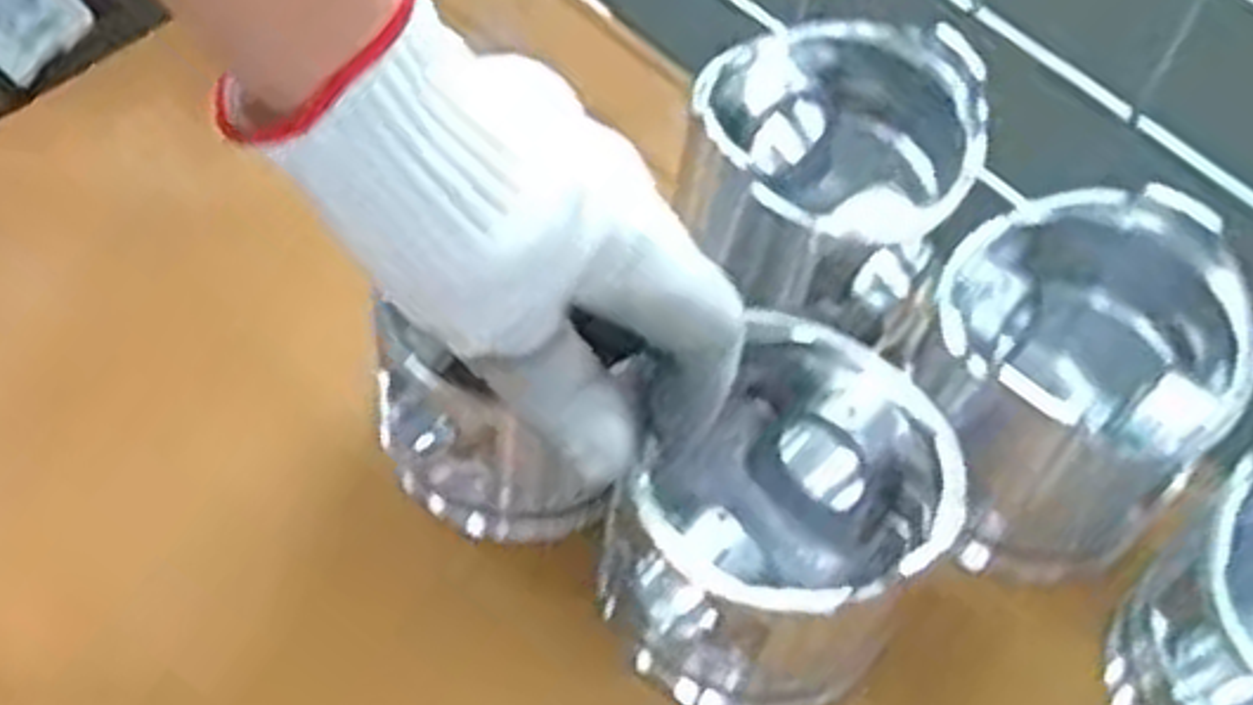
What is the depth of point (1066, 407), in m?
0.417
